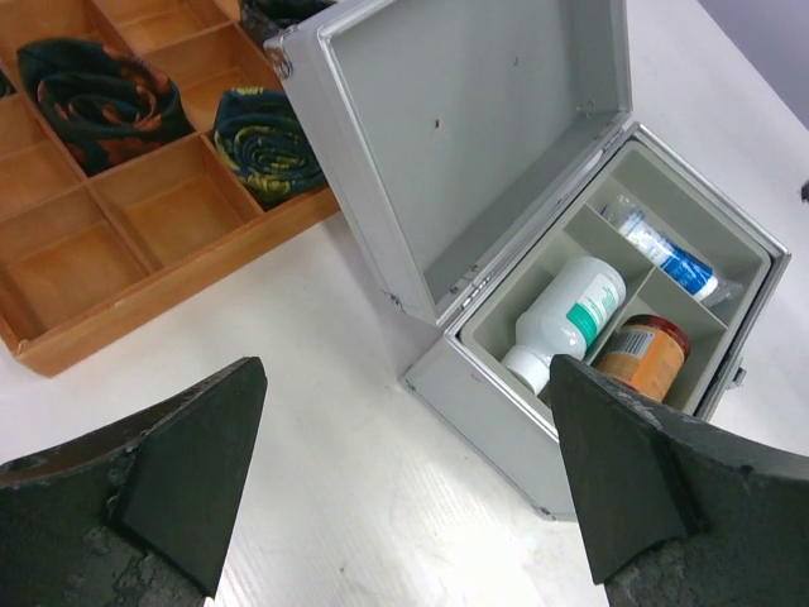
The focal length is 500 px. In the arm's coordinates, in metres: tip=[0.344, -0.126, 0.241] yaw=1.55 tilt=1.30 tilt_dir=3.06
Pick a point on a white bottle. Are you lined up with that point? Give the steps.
White bottle: at (565, 319)
Where the gripper would land if lowered vertically: (339, 454)
Error right in the image ≈ 0.122 m
Error up in the image ≈ 0.067 m
Image right, in the arm's axes = (cos(yaw), sin(yaw)) = (cos(1.55), sin(1.55)) = (0.021, 1.000)
Image up, in the arm's axes = (-sin(yaw), cos(yaw)) = (-1.000, 0.021)
Move = error right × image right + error up × image up = 0.122 × (0.021, 1.000) + 0.067 × (-1.000, 0.021) = (-0.064, 0.123) m
Goal = tip + move = (0.344, -0.126) + (-0.064, 0.123) = (0.280, -0.003) m
Length of the move = √((-0.064)² + 0.123²) = 0.139 m
Lined up (within 0.02 m)? 0.139 ≥ 0.02, so no
